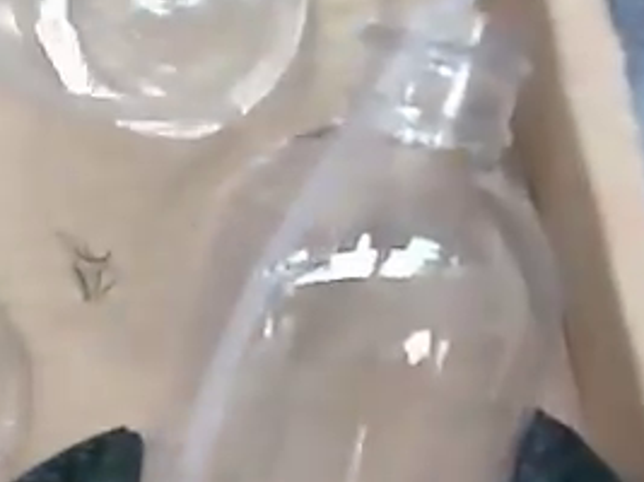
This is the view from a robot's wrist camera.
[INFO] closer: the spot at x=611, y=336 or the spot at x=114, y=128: the spot at x=611, y=336
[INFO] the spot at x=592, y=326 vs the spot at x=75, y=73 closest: the spot at x=592, y=326
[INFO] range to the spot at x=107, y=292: 155 millimeters
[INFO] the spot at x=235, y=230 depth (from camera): 152 millimeters
